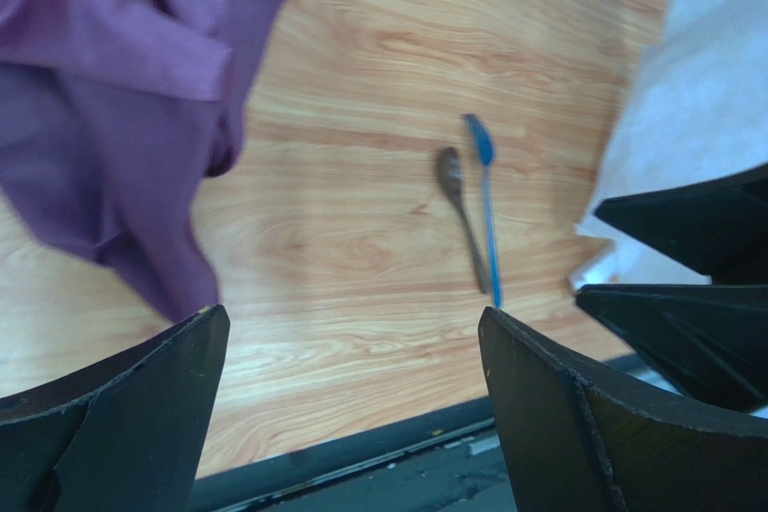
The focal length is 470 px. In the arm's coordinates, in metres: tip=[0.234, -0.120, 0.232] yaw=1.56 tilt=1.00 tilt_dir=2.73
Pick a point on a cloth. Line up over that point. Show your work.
Cloth: pixel (65, 110)
Going straight down, the gripper lands at: (201, 285)
Gap right in the picture ~ -0.084 m
Gap up in the picture ~ 0.113 m
Picture right, in the arm's axes = (cos(yaw), sin(yaw)) = (cos(1.56), sin(1.56)) = (0.011, 1.000)
Picture up, in the arm's axes = (-sin(yaw), cos(yaw)) = (-1.000, 0.011)
Move = gap right * picture right + gap up * picture up = -0.084 * (0.011, 1.000) + 0.113 * (-1.000, 0.011) = (-0.114, -0.083) m
Goal = tip + move = (0.234, -0.120) + (-0.114, -0.083) = (0.120, -0.203) m
Distance to move = sqrt((-0.114)**2 + (-0.083)**2) = 0.141 m
Lined up before the move (within 0.02 m)? 0.141 >= 0.02, so no
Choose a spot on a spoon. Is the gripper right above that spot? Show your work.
Spoon: pixel (449, 171)
Going straight down, the gripper lands at: (201, 285)
Gap right in the picture ~ 0.251 m
Gap up in the picture ~ 0.111 m
Picture right, in the arm's axes = (cos(yaw), sin(yaw)) = (cos(1.56), sin(1.56)) = (0.011, 1.000)
Picture up, in the arm's axes = (-sin(yaw), cos(yaw)) = (-1.000, 0.011)
Move = gap right * picture right + gap up * picture up = 0.251 * (0.011, 1.000) + 0.111 * (-1.000, 0.011) = (-0.108, 0.252) m
Goal = tip + move = (0.234, -0.120) + (-0.108, 0.252) = (0.126, 0.132) m
Distance to move = sqrt((-0.108)**2 + 0.252**2) = 0.274 m
Lined up (within 0.02 m)? 0.274 >= 0.02, so no
